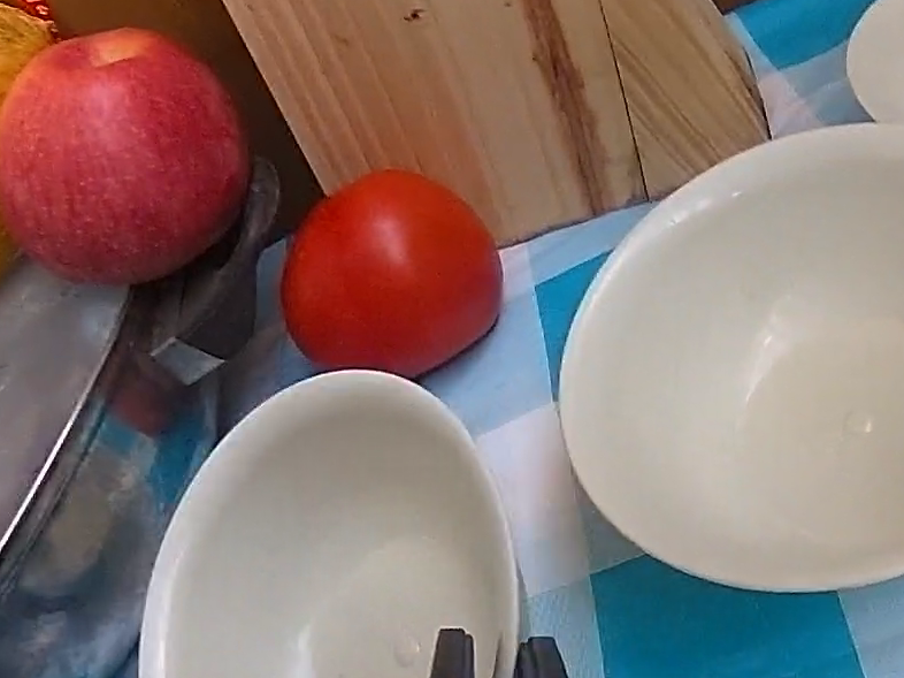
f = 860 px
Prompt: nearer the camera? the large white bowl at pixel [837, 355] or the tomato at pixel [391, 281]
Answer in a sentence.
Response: Depth-wise, of the large white bowl at pixel [837, 355] and the tomato at pixel [391, 281], the nearer is the large white bowl.

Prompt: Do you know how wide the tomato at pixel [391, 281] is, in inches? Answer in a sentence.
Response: In reality, the tomato at pixel [391, 281] is 2.7 inches wide.

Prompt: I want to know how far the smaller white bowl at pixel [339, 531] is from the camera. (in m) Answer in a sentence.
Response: From the viewpoint of this photo, the smaller white bowl at pixel [339, 531] is 0.199 meters away.

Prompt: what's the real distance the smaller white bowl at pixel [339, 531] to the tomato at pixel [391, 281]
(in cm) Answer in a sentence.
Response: A straight line from the smaller white bowl at pixel [339, 531] to the tomato at pixel [391, 281] would be 8.2 centimeters long.

